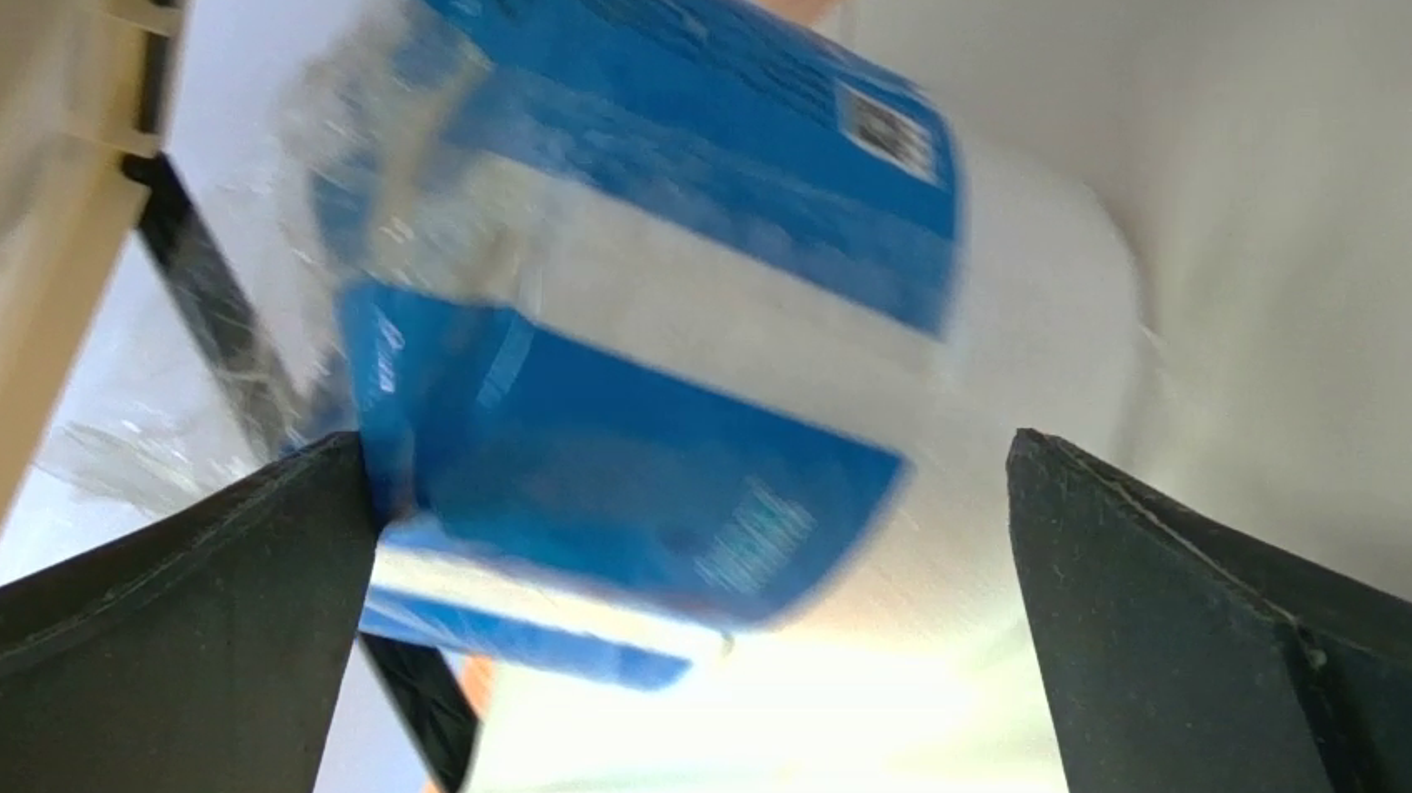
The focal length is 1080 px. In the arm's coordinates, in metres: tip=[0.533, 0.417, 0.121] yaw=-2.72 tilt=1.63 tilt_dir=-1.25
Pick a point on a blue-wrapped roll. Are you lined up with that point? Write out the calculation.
Blue-wrapped roll: pixel (640, 370)
Where the gripper would land if lowered vertically: (687, 464)
Gap right in the picture ≈ 0.015 m (as if seen from straight overhead; perspective puts the point's pixel left of the landing spot)
Gap up in the picture ≈ -0.002 m
Picture right, in the arm's axes = (cos(yaw), sin(yaw)) = (cos(-2.72), sin(-2.72)) = (-0.912, -0.409)
Picture up, in the arm's axes = (-sin(yaw), cos(yaw)) = (0.409, -0.912)
Move = gap right * picture right + gap up * picture up = 0.015 * (-0.912, -0.409) + (-0.002) * (0.409, -0.912) = (-0.014, -0.004) m
Target = tip + move = (0.533, 0.417) + (-0.014, -0.004) = (0.519, 0.413) m
Length of the move = sqrt((-0.014)^2 + (-0.004)^2) = 0.015 m
Lined up (within 0.02 m)? 0.015 < 0.02, so yes
